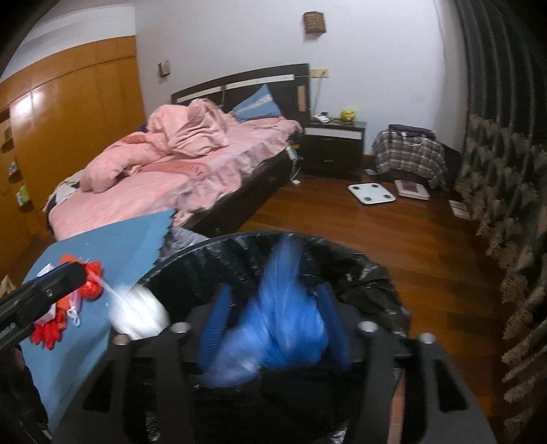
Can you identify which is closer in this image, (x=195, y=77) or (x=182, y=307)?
(x=182, y=307)

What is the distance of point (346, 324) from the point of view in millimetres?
81

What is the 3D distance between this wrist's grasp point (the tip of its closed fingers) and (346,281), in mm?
165

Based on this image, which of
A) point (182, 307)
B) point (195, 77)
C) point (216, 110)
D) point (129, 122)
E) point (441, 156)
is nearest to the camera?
point (182, 307)

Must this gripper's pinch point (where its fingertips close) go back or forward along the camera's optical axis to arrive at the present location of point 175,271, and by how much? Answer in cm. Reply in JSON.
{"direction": "forward", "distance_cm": 17.2}

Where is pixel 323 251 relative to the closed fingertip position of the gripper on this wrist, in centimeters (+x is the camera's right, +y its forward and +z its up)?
(7.4, 18.1, 0.8)

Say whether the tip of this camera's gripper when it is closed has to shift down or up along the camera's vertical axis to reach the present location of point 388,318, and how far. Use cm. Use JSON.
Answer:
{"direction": "down", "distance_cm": 5.1}

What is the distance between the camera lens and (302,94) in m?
1.651

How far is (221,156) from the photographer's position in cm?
103.0

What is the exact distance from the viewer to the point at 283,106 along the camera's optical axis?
1.781 metres

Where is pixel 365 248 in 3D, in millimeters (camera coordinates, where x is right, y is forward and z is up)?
(483, 1032, -78)

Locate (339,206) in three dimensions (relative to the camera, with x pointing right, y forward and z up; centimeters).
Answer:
(44.7, 136.6, 18.4)

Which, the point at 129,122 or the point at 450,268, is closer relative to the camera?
the point at 450,268

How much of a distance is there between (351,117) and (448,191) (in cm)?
107.9

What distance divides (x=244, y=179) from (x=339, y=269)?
1005mm

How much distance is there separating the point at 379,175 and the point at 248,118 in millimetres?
1260

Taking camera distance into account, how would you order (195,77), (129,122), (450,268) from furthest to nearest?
(129,122)
(195,77)
(450,268)

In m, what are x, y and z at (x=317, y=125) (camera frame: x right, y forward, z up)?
(0.349, 1.503, 0.860)

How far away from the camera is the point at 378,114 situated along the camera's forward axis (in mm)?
1494

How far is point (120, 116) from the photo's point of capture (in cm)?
231.1

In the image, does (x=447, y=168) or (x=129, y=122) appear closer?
(x=447, y=168)

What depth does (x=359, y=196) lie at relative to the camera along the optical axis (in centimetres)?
141.2

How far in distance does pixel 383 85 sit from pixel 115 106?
3640 mm

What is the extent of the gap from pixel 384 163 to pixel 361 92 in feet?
2.302

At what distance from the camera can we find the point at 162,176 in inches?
33.80

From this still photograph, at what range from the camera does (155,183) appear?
80.2 cm

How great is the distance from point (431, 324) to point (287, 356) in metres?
0.898
